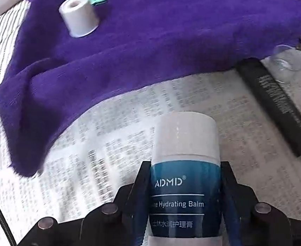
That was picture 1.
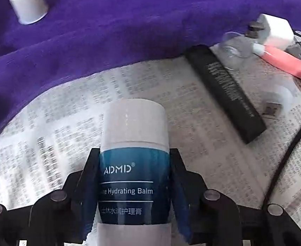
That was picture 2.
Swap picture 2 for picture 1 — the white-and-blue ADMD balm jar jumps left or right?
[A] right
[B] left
[A]
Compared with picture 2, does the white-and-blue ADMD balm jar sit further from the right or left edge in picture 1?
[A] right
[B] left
[B]
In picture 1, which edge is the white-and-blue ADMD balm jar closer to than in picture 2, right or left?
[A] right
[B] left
[A]
